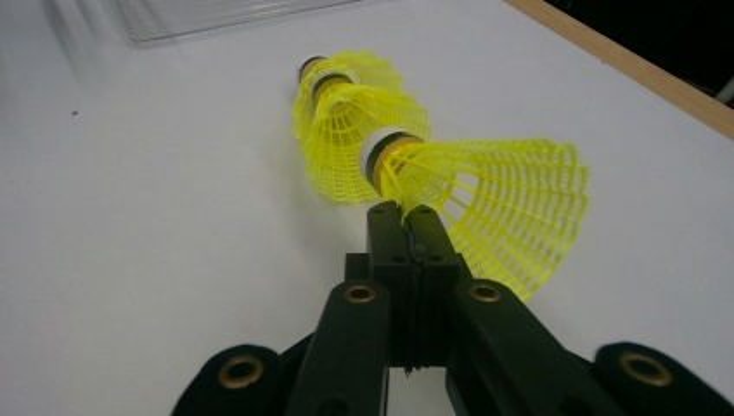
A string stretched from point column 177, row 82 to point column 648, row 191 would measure 12.3 inches.
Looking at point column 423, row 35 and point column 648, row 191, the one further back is point column 423, row 35.
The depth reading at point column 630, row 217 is 8.8 inches.
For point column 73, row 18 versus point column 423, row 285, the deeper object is point column 73, row 18.
